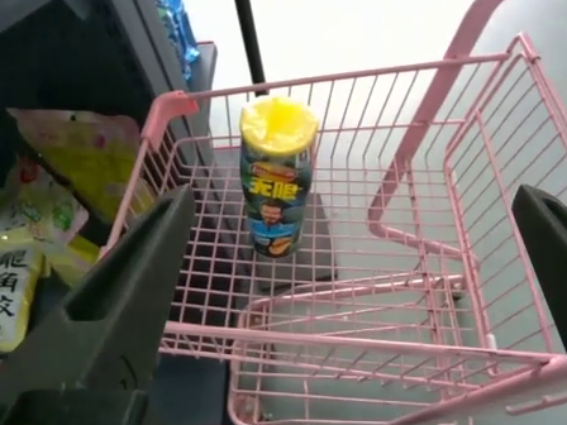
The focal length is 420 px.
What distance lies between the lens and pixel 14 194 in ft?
1.757

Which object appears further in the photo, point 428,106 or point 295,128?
point 428,106

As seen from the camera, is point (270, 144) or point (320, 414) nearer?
point (270, 144)

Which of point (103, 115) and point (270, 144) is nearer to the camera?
point (270, 144)

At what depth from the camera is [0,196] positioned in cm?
71.6

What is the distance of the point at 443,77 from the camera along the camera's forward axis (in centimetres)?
52.6

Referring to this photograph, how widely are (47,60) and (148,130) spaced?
0.163 meters

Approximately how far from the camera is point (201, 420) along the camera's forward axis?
2.721 ft

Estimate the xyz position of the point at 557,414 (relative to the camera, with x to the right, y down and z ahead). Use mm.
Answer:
(619, 458, 880)

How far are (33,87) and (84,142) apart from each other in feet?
0.295

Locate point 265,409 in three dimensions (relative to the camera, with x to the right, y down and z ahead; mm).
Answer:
(-41, 446, 942)

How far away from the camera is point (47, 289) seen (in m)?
0.627

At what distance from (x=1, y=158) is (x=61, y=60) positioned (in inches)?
9.68

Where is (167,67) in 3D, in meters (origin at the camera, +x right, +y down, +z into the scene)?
(-0.168, -0.212, 0.617)

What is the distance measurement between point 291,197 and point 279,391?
0.681 m

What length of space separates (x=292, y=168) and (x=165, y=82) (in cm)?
31.8

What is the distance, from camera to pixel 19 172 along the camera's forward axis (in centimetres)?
54.0

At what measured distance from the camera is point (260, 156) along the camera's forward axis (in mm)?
376

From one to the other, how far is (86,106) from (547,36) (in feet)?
6.596

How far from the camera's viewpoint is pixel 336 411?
0.944 meters

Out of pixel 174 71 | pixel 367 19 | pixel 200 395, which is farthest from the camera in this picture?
pixel 367 19

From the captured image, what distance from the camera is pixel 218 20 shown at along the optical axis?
1.809 meters

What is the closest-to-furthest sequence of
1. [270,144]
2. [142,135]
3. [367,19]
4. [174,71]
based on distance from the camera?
[270,144]
[142,135]
[174,71]
[367,19]
